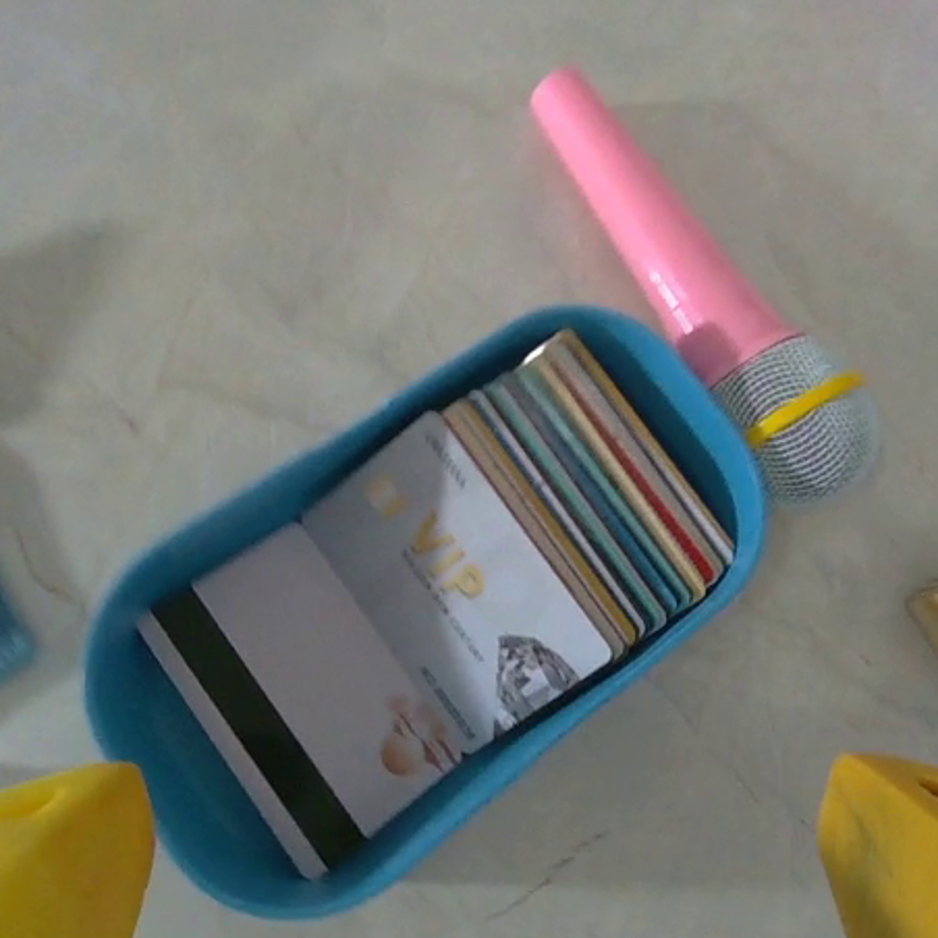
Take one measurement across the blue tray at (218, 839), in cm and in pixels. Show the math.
Actual span ≈ 10.1 cm
Edges: (326, 445), (531, 762)
Span in pixels = √((531 − 326)² + (762 − 445)²) = 378 px
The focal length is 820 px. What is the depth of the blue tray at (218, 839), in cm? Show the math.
Depth = focal length × actual span ÷ span in pixels = 820 × 10.1 ÷ 378 = 21.9 cm
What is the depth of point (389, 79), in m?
0.303
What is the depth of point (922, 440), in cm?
30.8
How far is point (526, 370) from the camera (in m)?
0.244
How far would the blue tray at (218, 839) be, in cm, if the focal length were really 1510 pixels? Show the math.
Depth = focal length × actual span ÷ span in pixels = 1510 × 10.1 ÷ 378 = 40.3 cm
